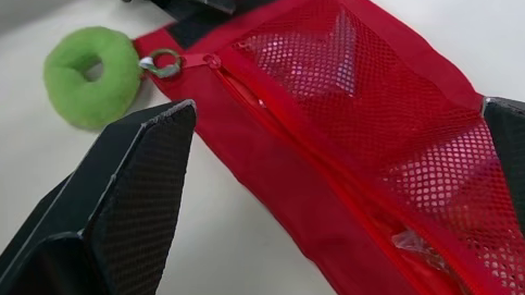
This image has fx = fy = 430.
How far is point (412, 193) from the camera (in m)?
0.23
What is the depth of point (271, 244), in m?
0.22
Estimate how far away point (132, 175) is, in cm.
6.7
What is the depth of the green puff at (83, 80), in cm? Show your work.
Real size: about 5.9 cm
Endpoints: (49, 97), (137, 56)
Size in the image = sqrt((137 - 49)^2 + (97 - 56)^2) = 97 px
Depth = focal length * real size / size in the image = 430 * 5.9 / 97 = 26.2 cm
